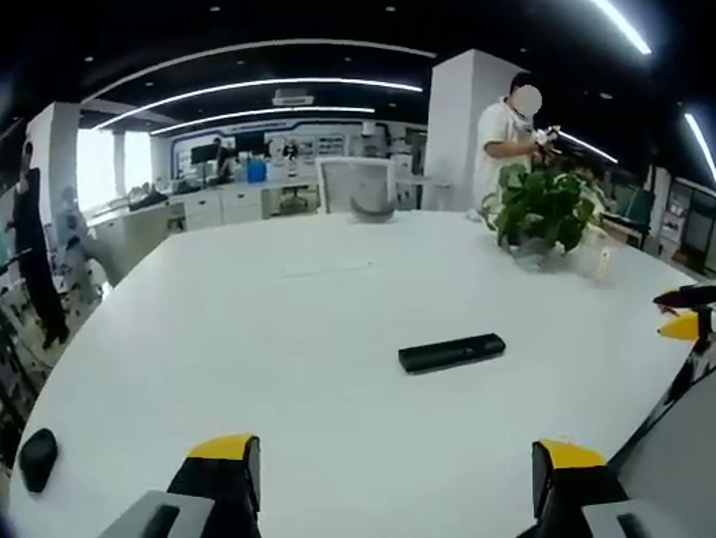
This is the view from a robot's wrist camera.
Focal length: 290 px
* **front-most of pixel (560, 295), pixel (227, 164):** pixel (560, 295)
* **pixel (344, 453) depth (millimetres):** 224
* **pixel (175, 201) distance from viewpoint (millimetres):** 2441
